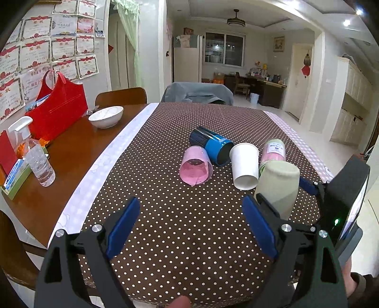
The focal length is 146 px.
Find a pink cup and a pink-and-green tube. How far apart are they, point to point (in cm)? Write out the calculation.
Pink cup: pixel (196, 169), depth ≈ 29.5 cm
Pink-and-green tube: pixel (272, 151), depth ≈ 30.4 cm
Offset in the image plane ≈ 18.3 cm
Depth offset = 30.4 - 29.5 = 0.9 cm
Distance = sqrt(offset in the image plane^2 + depth offset^2) = sqrt(18.3^2 + 0.9^2) = 18.3 cm
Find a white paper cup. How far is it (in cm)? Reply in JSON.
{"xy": [244, 165], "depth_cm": 28.1}
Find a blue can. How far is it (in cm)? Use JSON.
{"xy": [211, 148], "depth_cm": 33.4}
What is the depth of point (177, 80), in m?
3.48
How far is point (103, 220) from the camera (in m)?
0.22
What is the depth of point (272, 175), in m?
0.18
